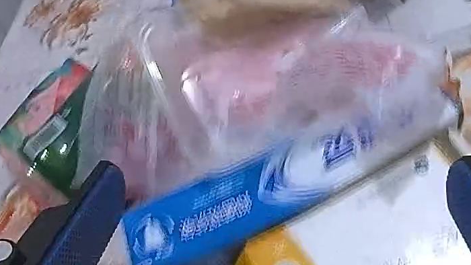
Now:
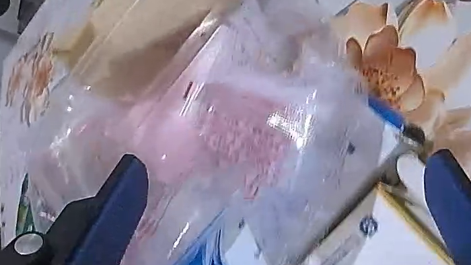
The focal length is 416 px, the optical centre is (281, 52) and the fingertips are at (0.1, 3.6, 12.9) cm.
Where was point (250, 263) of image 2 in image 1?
[316, 175]
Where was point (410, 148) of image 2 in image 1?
[455, 127]
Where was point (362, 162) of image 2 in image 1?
[425, 120]
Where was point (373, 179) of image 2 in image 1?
[430, 134]
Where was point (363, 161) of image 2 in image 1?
[426, 120]
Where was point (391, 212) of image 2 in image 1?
[439, 160]
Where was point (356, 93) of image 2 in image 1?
[433, 80]
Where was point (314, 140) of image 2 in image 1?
[396, 97]
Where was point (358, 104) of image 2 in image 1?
[433, 87]
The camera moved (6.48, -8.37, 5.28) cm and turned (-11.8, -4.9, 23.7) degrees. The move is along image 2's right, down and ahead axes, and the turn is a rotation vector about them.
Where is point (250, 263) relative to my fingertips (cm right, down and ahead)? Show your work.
Same point in image 1: (316, 175)
Lens distortion: too large to triangulate
Estimated depth ≈ 16.0 cm
Right of the camera ≈ -1.3 cm
Down from the camera ≈ 9.0 cm
Offset = (right, down, depth) - fingertips = (-1.3, 9.0, 16.0) - (0.1, 3.6, 12.9) = (-1.4, 5.4, 3.1) cm
Between the fingers? no
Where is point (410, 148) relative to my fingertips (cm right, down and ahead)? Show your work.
Same point in image 1: (455, 127)
Lens distortion: significant, but it mostly cancels in the depth
With the camera's turn undone = (455, 127) rotated by (11.8, 4.9, -23.7) degrees = (497, -43)
Parallax in y = -43 - 148 = -191 px
Pixels from centre = -43 - 52 = -95 px
Depth = (focal length * move down - pixels from centre * move ahead) / parallax = (416 * (-8.37) - (-95) * 5.28) / (-191) = (-3481.92 - (-501.6)) / (-191) = -2980.32 / (-191) = 15.6 cm
Right of the camera ≈ 5.1 cm
Down from the camera ≈ 3.8 cm
Offset = (right, down, depth) - fingertips = (5.1, 3.8, 15.6) - (0.1, 3.6, 12.9) = (5.0, 0.2, 2.7) cm
Between the fingers? no
